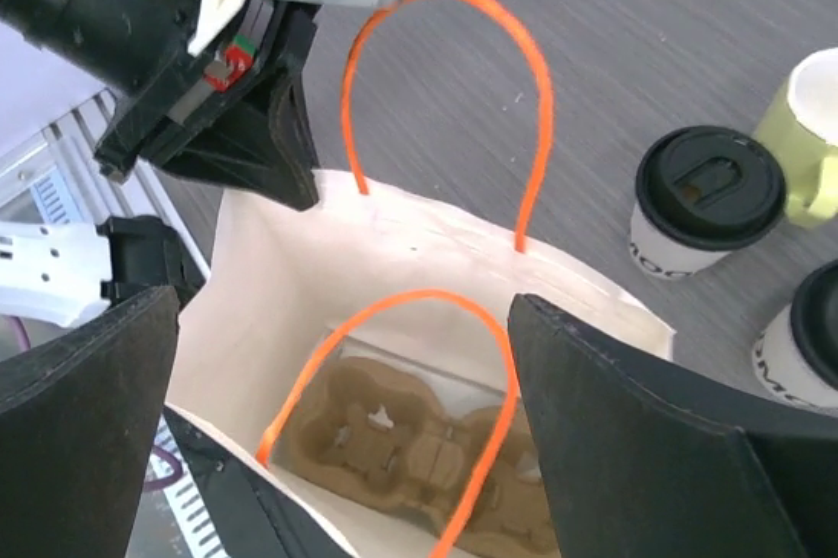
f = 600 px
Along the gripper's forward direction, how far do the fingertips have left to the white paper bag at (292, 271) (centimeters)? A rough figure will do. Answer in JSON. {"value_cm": 13}
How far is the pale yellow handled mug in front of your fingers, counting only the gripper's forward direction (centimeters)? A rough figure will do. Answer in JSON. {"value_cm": 22}
